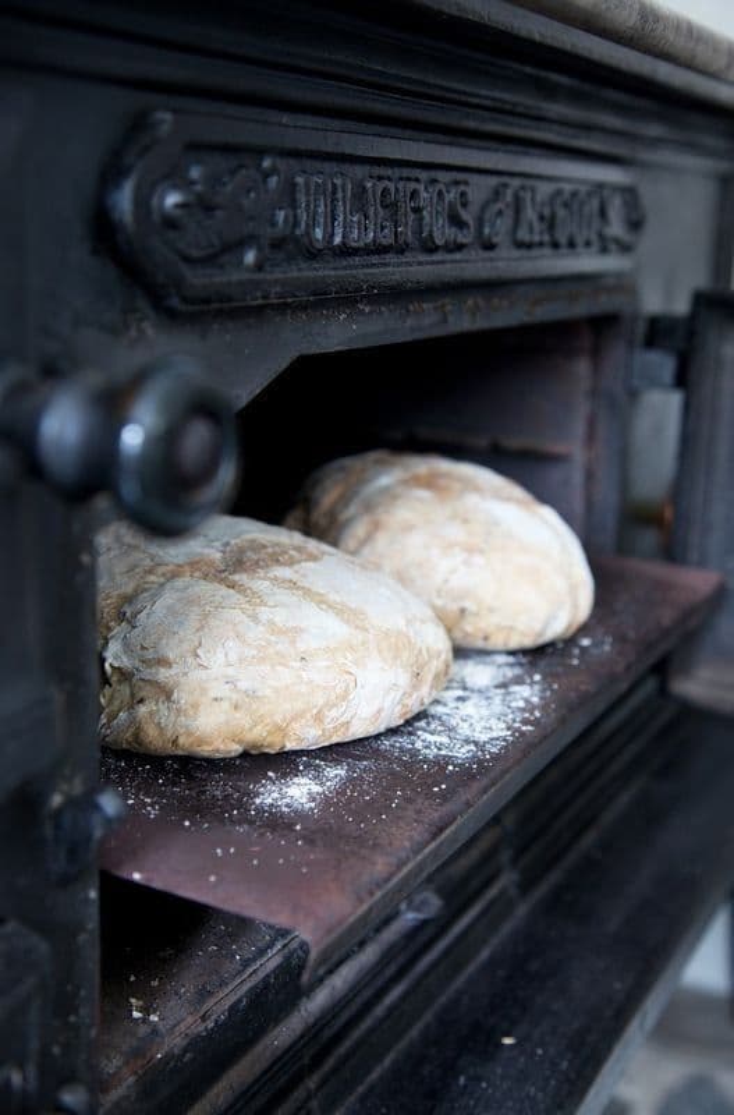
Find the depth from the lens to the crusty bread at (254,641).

In this image, the depth of the crusty bread at (254,641) is roughly 96.5 centimetres.

